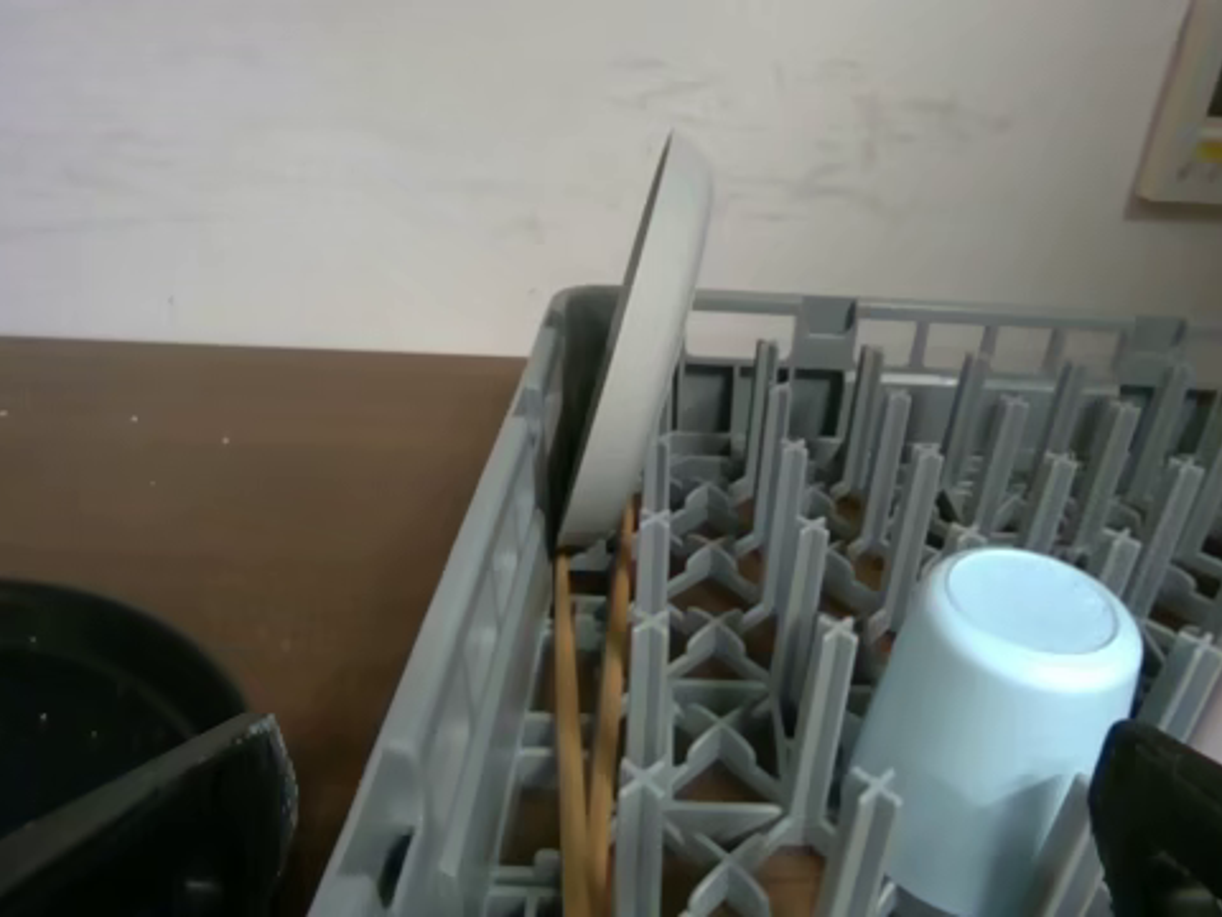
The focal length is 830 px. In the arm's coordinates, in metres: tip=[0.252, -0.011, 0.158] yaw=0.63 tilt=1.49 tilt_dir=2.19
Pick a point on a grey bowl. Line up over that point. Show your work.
Grey bowl: at (640, 334)
Spot straight below the gripper: below the picture
Error right in the picture ≈ -0.013 m
Error up in the picture ≈ 0.203 m
Picture right, in the arm's axes = (cos(yaw), sin(yaw)) = (cos(0.63), sin(0.63)) = (0.808, 0.589)
Picture up, in the arm's axes = (-sin(yaw), cos(yaw)) = (-0.589, 0.808)
Move = error right * picture right + error up * picture up = -0.013 * (0.808, 0.589) + 0.203 * (-0.589, 0.808) = (-0.130, 0.156) m
Goal = tip + move = (0.252, -0.011) + (-0.130, 0.156) = (0.122, 0.145) m
Length of the move = sqrt((-0.130)^2 + 0.156^2) = 0.203 m
Lined up before moving (within 0.02 m)? 0.203 >= 0.02, so no
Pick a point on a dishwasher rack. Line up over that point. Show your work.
Dishwasher rack: at (487, 666)
Spot straight below the gripper: below the picture
Error right in the picture ≈ -0.054 m
Error up in the picture ≈ 0.122 m
Picture right, in the arm's axes = (cos(yaw), sin(yaw)) = (cos(0.63), sin(0.63)) = (0.808, 0.589)
Picture up, in the arm's axes = (-sin(yaw), cos(yaw)) = (-0.589, 0.808)
Move = error right * picture right + error up * picture up = -0.054 * (0.808, 0.589) + 0.122 * (-0.589, 0.808) = (-0.115, 0.067) m
Goal = tip + move = (0.252, -0.011) + (-0.115, 0.067) = (0.137, 0.056) m
Length of the move = sqrt((-0.115)^2 + 0.067^2) = 0.133 m
Lined up before moving (within 0.02 m)? 0.133 >= 0.02, so no
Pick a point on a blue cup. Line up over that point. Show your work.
Blue cup: at (1006, 673)
Spot straight below the gripper: below the picture
Error right in the picture ≈ 0.083 m
Error up in the picture ≈ 0.085 m
Picture right, in the arm's axes = (cos(yaw), sin(yaw)) = (cos(0.63), sin(0.63)) = (0.808, 0.589)
Picture up, in the arm's axes = (-sin(yaw), cos(yaw)) = (-0.589, 0.808)
Move = error right * picture right + error up * picture up = 0.083 * (0.808, 0.589) + 0.085 * (-0.589, 0.808) = (0.017, 0.118) m
Goal = tip + move = (0.252, -0.011) + (0.017, 0.118) = (0.269, 0.107) m
Length of the move = sqrt(0.017^2 + 0.118^2) = 0.119 m
Lined up before moving (within 0.02 m)? 0.119 >= 0.02, so no
